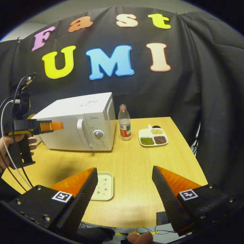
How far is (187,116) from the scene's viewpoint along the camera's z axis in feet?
2.59

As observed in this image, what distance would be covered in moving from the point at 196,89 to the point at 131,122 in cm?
60.3

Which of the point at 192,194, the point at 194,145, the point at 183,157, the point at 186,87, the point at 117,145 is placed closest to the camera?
the point at 192,194

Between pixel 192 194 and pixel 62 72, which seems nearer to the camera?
pixel 192 194

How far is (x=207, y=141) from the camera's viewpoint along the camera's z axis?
0.64 m

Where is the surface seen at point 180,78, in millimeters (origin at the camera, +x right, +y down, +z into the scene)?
(451, -387, 694)

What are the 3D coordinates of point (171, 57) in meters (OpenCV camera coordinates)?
(0.381, -0.573, 0.644)

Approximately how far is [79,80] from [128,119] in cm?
54.6

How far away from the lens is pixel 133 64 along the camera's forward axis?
695mm

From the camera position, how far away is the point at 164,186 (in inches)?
3.52

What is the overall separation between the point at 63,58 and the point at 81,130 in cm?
72.0

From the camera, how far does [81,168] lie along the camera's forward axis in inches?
17.46

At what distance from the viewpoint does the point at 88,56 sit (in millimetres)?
656

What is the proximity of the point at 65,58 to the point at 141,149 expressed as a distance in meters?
0.92

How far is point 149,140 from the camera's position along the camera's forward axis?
0.56 meters

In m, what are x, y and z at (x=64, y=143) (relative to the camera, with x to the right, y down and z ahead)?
(-0.311, 0.132, 0.518)

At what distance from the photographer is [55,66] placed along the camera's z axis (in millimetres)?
653

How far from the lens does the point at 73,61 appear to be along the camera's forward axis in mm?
661

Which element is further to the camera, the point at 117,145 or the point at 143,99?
the point at 143,99

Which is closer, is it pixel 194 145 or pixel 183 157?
pixel 183 157

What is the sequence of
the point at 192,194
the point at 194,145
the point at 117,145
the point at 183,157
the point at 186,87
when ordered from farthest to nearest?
the point at 194,145 → the point at 186,87 → the point at 117,145 → the point at 183,157 → the point at 192,194

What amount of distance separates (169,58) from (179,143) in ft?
2.33

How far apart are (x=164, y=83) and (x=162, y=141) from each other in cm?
50.7
